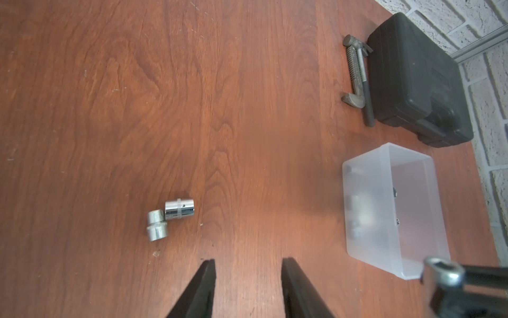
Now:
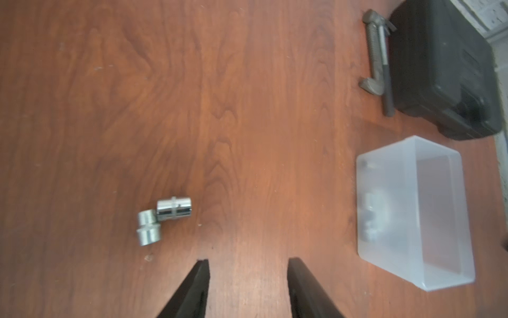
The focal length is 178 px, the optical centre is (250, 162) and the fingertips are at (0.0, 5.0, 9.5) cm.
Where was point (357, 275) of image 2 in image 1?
[347, 273]
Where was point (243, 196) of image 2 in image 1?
[239, 198]
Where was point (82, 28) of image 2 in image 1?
[102, 57]
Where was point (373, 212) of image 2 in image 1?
[358, 212]
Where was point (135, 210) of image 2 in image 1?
[145, 211]
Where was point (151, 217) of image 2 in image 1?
[159, 216]
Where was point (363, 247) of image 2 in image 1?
[351, 245]
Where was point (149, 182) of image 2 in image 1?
[157, 186]
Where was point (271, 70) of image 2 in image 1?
[263, 88]
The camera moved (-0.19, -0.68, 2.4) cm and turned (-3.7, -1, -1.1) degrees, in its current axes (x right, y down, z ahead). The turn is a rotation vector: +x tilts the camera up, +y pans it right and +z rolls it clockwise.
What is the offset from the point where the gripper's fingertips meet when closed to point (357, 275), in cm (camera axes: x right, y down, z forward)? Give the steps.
Match in image 1: (347, 273)
Lens distortion: small
With the camera's turn undone = (347, 273) rotated by (3.7, 1, 1.1) degrees = (345, 260)
Parallax in y = 260 − 275 = -15 px
Pixels from centre = 260 − 162 = 98 px
Depth = (focal length × move down − pixels from centre × move ahead) / parallax = (178 × (-0.68) − 98 × 2.4) / (-15) = (-121.04 − 235.2) / (-15) = -356.24 / (-15) = 23.7 cm
Right of the camera ≈ 14.3 cm
Down from the camera ≈ 14.2 cm
From the fingertips = (right, down, depth) − fingertips = (14.3, 14.2, 23.7) − (0.0, 5.0, 9.5) = (14.3, 9.2, 14.2) cm
Between the fingers? no
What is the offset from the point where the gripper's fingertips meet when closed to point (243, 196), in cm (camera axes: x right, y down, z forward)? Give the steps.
Match in image 1: (239, 198)
Lens distortion: small
With the camera's turn undone = (239, 198) rotated by (3.7, 1, 1.1) degrees = (242, 186)
Parallax in y = 186 − 196 = -10 px
Pixels from centre = 186 − 162 = 24 px
Depth = (focal length × move down − pixels from centre × move ahead) / parallax = (178 × (-0.68) − 24 × 2.4) / (-10) = (-121.04 − 57.6) / (-10) = -178.64 / (-10) = 17.9 cm
Right of the camera ≈ -0.8 cm
Down from the camera ≈ 3.2 cm
From the fingertips = (right, down, depth) − fingertips = (-0.8, 3.2, 17.9) − (0.0, 5.0, 9.5) = (-0.8, -1.8, 8.4) cm
Between the fingers? no
